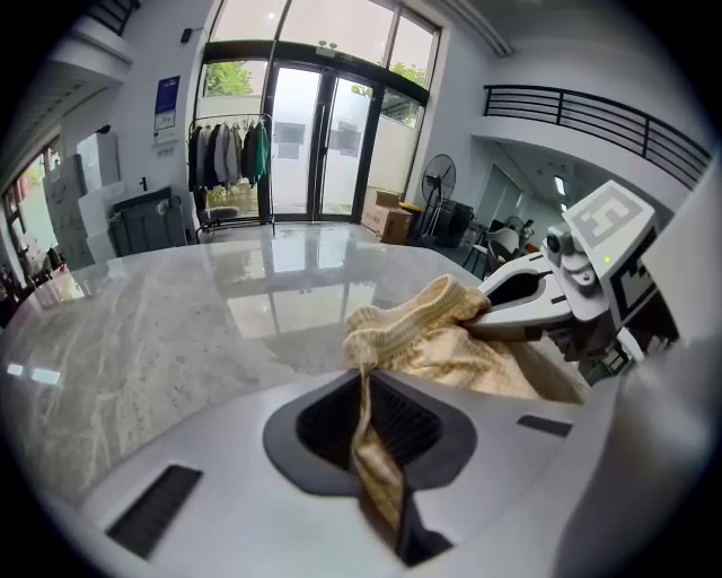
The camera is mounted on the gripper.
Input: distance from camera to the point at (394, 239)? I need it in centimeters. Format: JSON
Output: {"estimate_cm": 252}
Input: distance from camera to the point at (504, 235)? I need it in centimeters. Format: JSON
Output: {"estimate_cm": 171}
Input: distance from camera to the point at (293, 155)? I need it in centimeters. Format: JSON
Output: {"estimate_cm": 194}
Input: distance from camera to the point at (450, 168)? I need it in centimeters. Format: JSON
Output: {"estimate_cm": 197}
